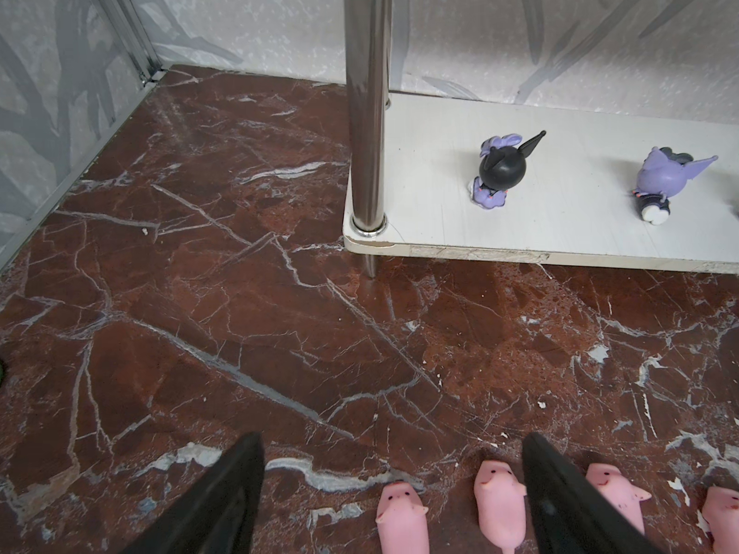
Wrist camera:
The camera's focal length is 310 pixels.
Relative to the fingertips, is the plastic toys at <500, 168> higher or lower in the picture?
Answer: In the picture, the plastic toys at <500, 168> appears higher than the fingertips.
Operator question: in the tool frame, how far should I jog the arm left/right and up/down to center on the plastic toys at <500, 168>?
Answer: Go 3.2 inches to the right and 1.9 inches up.
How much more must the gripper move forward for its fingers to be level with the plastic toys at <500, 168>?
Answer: It's 7.3 inches.
